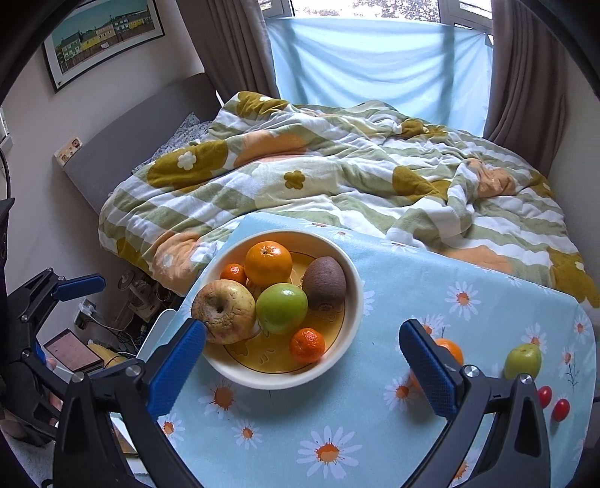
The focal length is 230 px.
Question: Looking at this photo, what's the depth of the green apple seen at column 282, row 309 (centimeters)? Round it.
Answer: The camera is 22 centimeters from the green apple seen at column 282, row 309.

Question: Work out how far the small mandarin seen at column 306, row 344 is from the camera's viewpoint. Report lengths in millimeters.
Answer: Looks like 212 millimeters.

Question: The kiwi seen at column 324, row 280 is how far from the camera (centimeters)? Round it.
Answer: Around 24 centimeters.

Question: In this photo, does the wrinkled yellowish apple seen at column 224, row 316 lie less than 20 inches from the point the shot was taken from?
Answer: Yes.

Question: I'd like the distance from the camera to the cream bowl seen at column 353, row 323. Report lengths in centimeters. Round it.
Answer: Looks like 22 centimeters.

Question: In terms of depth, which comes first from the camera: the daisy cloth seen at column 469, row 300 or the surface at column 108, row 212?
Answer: It looks like the daisy cloth seen at column 469, row 300 is nearer.

